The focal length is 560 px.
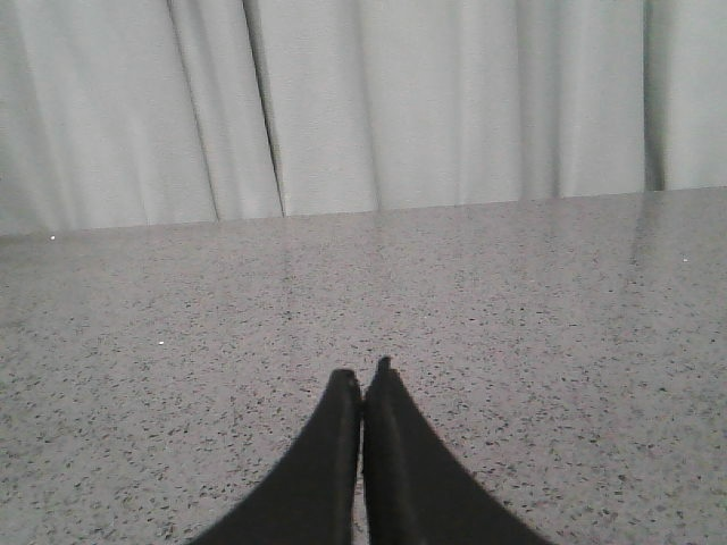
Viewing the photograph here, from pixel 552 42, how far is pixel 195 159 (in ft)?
1.261

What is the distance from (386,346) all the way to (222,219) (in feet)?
1.118

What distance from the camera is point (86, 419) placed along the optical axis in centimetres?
28.9

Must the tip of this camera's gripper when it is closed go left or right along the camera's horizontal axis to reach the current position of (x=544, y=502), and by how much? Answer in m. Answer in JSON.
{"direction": "right", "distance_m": 0.070}

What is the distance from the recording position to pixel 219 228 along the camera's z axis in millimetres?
588

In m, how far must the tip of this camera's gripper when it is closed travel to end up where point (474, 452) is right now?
0.150

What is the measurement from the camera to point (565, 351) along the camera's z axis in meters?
0.319

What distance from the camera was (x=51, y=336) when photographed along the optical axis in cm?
38.2

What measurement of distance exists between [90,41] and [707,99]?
619 mm

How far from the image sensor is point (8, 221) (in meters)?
0.612

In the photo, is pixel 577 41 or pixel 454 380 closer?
pixel 454 380

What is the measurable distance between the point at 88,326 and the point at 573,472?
0.324 meters

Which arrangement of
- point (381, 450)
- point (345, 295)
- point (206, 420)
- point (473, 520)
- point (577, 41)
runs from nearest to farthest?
point (473, 520) → point (381, 450) → point (206, 420) → point (345, 295) → point (577, 41)

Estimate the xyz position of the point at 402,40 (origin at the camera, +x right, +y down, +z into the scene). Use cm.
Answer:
(3.9, -21.4, 57.3)

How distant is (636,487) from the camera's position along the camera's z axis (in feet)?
0.728

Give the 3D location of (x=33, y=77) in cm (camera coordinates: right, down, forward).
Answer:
(-32.6, -17.0, 55.7)

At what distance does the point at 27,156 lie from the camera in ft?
1.919

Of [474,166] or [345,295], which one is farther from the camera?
[474,166]

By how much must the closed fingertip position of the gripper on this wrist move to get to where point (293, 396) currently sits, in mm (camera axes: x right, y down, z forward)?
(-37, 44, 179)

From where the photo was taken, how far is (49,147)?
58.2 centimetres

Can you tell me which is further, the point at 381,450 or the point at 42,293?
the point at 42,293

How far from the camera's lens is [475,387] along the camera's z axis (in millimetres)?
292

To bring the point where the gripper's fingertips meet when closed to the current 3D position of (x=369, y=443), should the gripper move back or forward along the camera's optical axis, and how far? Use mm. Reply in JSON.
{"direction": "back", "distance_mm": 18}

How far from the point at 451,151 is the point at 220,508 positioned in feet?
1.478

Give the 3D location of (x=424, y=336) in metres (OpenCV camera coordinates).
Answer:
(0.037, 0.054, 0.346)

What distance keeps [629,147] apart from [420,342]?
0.396 meters

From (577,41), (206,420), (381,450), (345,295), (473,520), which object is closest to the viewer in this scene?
(473,520)
